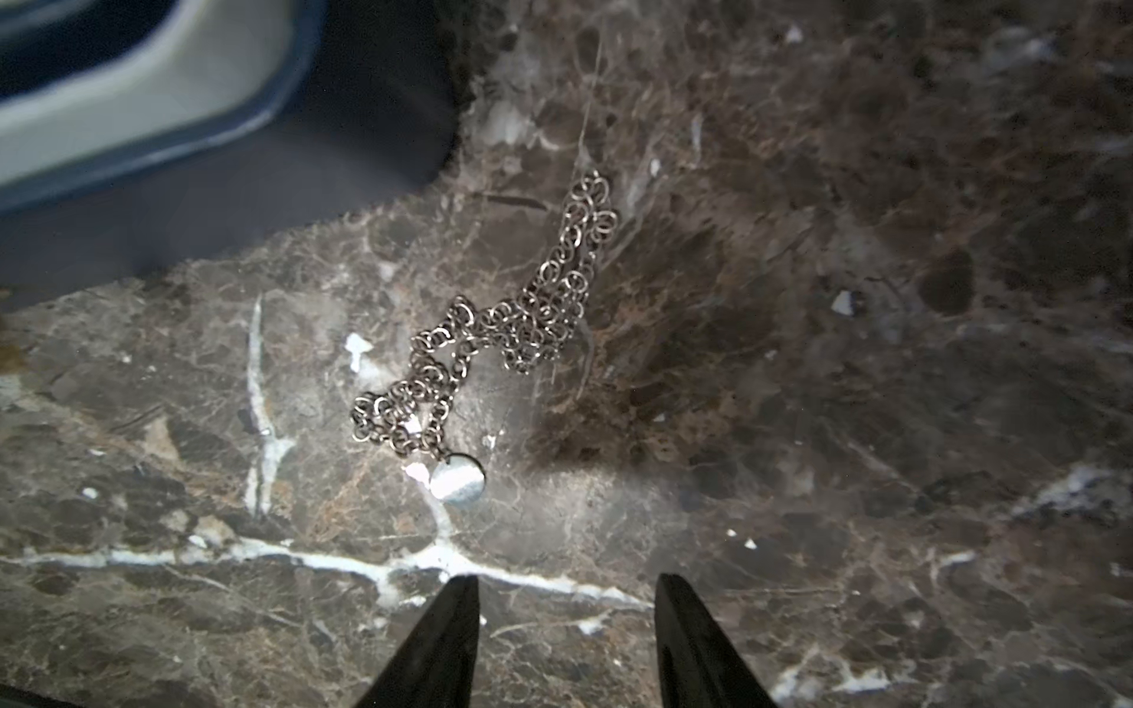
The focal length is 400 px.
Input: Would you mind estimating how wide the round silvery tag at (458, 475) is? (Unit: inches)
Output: about 0.7 in
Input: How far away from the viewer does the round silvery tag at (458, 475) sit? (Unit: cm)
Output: about 13.3 cm
